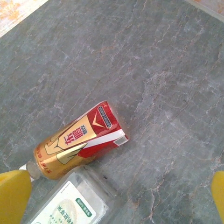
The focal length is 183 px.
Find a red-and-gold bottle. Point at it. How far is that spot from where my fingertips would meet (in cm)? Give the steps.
Where the fingertips would meet: at (121, 179), depth: about 9.3 cm
Red-and-gold bottle: at (79, 140), depth: about 26.1 cm
Forward = object depth - fingertip depth = 26.1 - 9.3 = 16.8 cm
Right of the fingertips: about -6.0 cm
Down from the fingertips: about 0.8 cm
Total distance = sqrt(forward^2 + right^2 + down^2) = sqrt(16.8^2 + (-6.0)^2 + 0.8^2) = 17.9 cm
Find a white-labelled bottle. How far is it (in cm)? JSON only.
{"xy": [70, 205], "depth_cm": 24.5}
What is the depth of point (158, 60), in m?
0.354
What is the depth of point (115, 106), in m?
0.340
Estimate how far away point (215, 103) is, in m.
0.300
